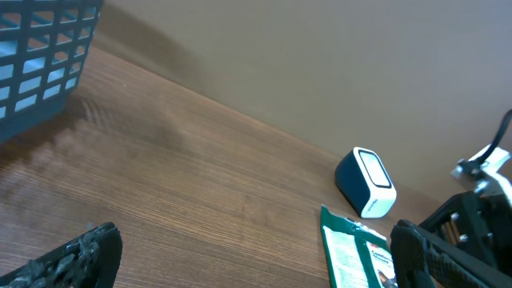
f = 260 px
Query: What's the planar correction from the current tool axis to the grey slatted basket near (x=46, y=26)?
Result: 0.184m left / 0.066m up
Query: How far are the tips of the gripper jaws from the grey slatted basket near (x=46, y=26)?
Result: 0.263m
